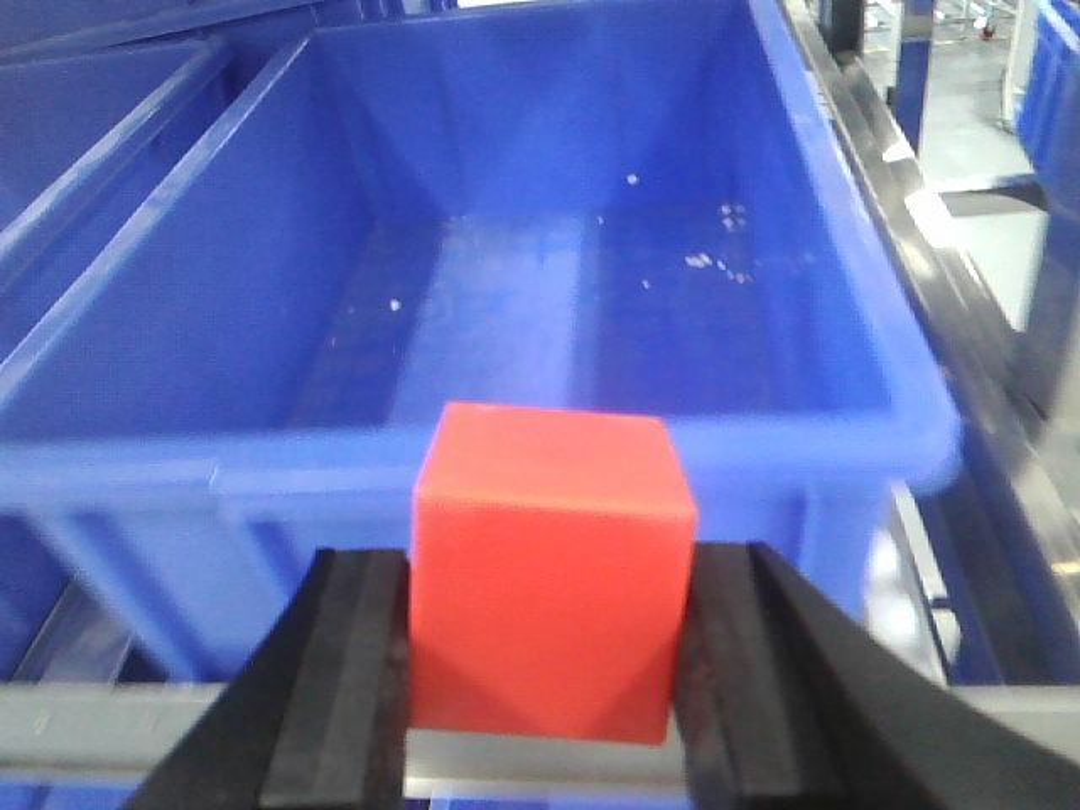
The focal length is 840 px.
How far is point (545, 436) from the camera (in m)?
0.12
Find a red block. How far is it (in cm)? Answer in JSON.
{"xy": [549, 566], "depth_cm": 10.0}
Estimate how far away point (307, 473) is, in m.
0.28
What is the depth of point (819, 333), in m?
0.38
